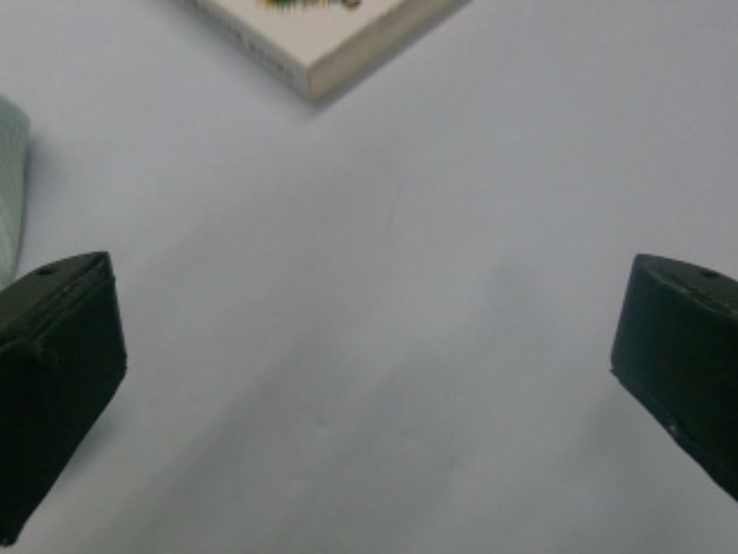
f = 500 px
distance camera the point at (490, 469)
(1) 245 millimetres
(2) 60 millimetres
(3) 121 millimetres
3
At what distance from the camera does the point at (487, 26) appear?
(1) 190 millimetres
(2) 123 millimetres
1
Depth to the point at (132, 190), please.
(1) 91 millimetres
(2) 158 millimetres
(3) 53 millimetres
2
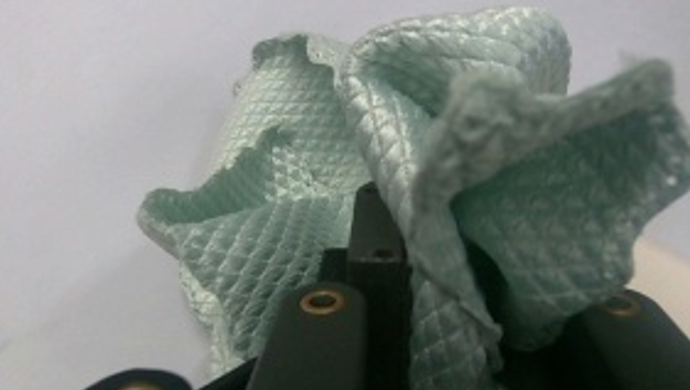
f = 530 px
distance camera the point at (602, 236)
(1) 71 millimetres
(2) 113 millimetres
(3) 181 millimetres
(4) 289 millimetres
1
At what distance from the camera does the point at (222, 52) appear?
(1) 522 millimetres
(2) 167 millimetres
(3) 295 millimetres
2
Depth to the point at (647, 354), please.
(1) 60 millimetres
(2) 42 millimetres
(3) 29 millimetres
(4) 20 millimetres
1
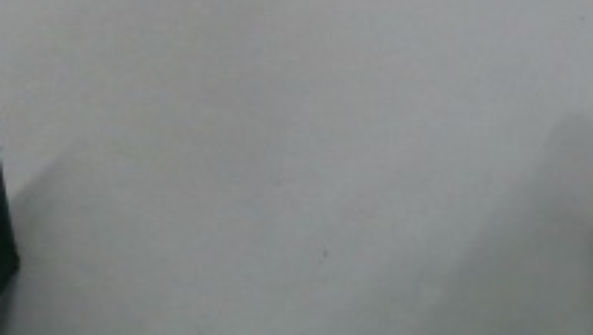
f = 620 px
distance camera the point at (47, 121)
(1) 102 millimetres
(2) 144 millimetres
1
At what distance from the camera does the point at (141, 210) appear?
(1) 212 millimetres
(2) 97 millimetres
(3) 45 millimetres
2
Depth to the point at (459, 196), please.
(1) 52 millimetres
(2) 101 millimetres
2
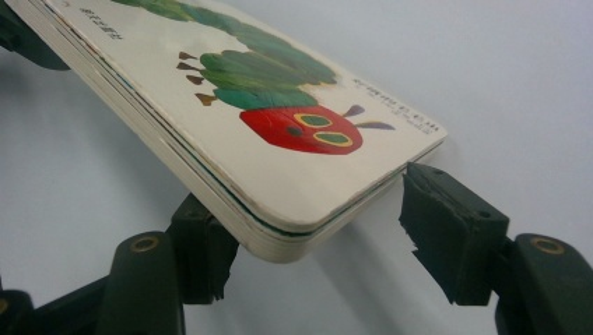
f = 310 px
distance camera the point at (483, 300)
(1) 142 millimetres
(2) 35 millimetres
(3) 286 millimetres
(4) 70 millimetres
4
At what distance from the camera does the point at (533, 239) appear?
(1) 31 millimetres
(2) 65 millimetres
(3) 45 millimetres
2
Depth to the point at (529, 222), please.
(1) 64 millimetres
(2) 134 millimetres
(3) 15 millimetres
(4) 31 millimetres
2
